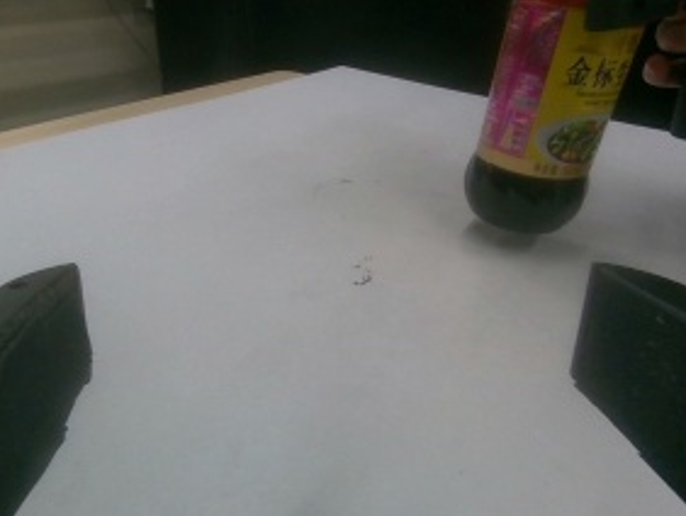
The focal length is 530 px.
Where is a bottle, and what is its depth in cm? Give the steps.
Position in the image: (565, 62)
Endpoints: (494, 79), (611, 111)
Size in pixels = sqrt((611 - 494)^2 + (111 - 79)^2) = 121 px
Physical size: about 5.9 cm
Depth = focal length * physical size / size in pixels = 530 * 5.9 / 121 = 25.8 cm
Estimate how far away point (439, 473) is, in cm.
18.1
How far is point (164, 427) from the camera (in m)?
0.194
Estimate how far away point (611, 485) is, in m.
0.180
